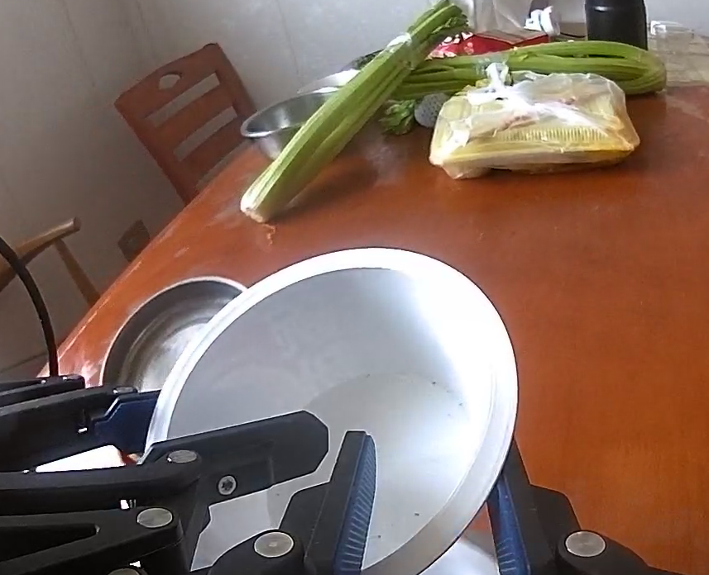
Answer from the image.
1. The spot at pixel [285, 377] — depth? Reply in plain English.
The distance from the camera to the spot at pixel [285, 377] is 17.6 centimetres.
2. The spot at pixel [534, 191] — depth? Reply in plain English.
The distance from the camera to the spot at pixel [534, 191] is 46.9 centimetres.
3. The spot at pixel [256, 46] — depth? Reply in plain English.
The distance from the camera to the spot at pixel [256, 46] is 131.6 centimetres.
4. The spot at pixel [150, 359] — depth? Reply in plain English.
The distance from the camera to the spot at pixel [150, 359] is 36.7 centimetres.
